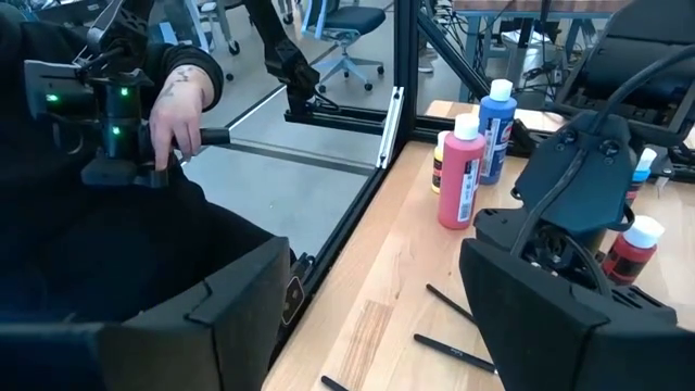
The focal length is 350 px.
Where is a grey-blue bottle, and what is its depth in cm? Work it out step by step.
Position in the image: (497, 103)
Edges: (481, 184), (503, 80)
Apparent size = sqrt((503 - 481)^2 + (184 - 80)^2) = 106 px
Real size: about 16.4 cm
Distance from the camera = focal length * real size / apparent size = 350 * 16.4 / 106 = 54.2 cm
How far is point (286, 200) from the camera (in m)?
1.908
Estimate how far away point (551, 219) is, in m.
0.252
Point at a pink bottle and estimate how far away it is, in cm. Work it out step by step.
Position in the image: (464, 142)
Edges: (442, 169), (479, 173)
Apparent size = sqrt((479 - 442)^2 + (173 - 169)^2) = 37 px
Real size: about 4.5 cm
Distance from the camera = focal length * real size / apparent size = 350 * 4.5 / 37 = 42.6 cm
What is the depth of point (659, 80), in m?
0.239
